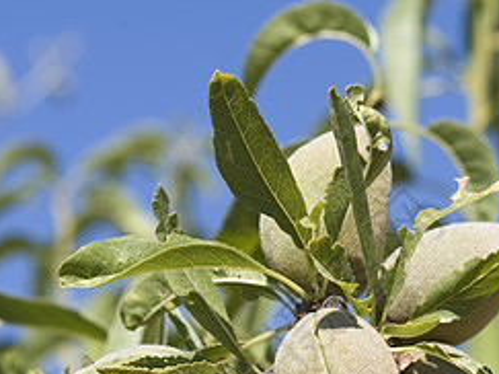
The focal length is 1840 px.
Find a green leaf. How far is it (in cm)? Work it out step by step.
Position in the image: (150, 259)
Endpoints: (60, 266), (296, 286)
Size in pixels = sqrt((296 - 60)**2 + (286 - 266)**2) = 237 px
Real size ~ 4.9 cm
Depth = focal length * real size / size in pixels = 1840 * 4.9 / 237 = 38.0 cm
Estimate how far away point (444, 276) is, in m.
0.39
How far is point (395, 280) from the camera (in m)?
0.39
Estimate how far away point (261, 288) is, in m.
0.42
